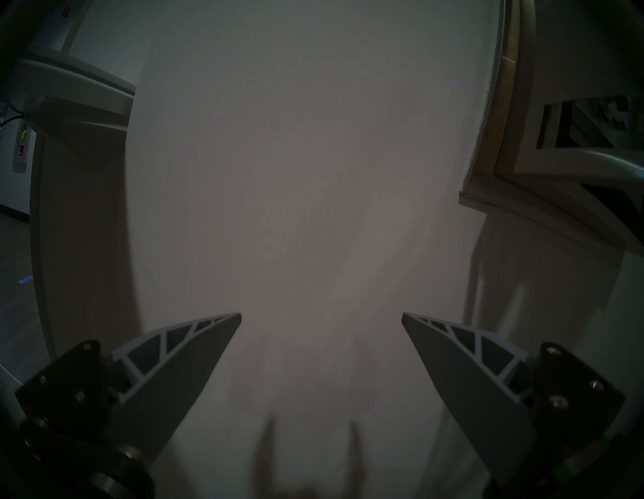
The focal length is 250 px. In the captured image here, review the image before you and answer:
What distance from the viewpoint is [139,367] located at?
66mm

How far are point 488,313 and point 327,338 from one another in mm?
174

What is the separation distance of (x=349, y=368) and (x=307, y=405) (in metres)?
0.07

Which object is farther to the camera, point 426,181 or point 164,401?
point 426,181

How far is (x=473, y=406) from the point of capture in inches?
2.54

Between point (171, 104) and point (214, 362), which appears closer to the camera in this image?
point (214, 362)

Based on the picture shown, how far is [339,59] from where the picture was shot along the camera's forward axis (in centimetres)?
16.9

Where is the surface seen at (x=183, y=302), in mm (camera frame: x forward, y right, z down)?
(210, -124, 46)

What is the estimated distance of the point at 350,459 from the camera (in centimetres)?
29.0

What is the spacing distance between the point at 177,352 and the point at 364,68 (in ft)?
0.70

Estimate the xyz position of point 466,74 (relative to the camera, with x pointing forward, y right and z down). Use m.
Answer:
(0.178, 0.123, -0.150)

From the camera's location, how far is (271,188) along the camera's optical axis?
192 mm

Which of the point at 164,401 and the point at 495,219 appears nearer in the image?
the point at 164,401

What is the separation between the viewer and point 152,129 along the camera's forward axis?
0.558 feet

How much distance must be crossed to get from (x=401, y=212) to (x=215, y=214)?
0.15 meters

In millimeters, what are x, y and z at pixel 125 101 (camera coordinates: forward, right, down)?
(156, -152, -117)

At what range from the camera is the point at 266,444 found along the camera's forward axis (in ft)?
0.88

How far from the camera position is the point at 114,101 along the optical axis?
14.5 centimetres

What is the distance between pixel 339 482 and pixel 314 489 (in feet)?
0.14

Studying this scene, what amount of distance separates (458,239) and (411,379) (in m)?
0.16

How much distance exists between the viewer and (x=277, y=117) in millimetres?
178

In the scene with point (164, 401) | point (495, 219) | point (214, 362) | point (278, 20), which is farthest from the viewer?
point (495, 219)

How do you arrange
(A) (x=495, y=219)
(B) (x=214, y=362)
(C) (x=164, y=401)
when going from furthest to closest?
1. (A) (x=495, y=219)
2. (B) (x=214, y=362)
3. (C) (x=164, y=401)
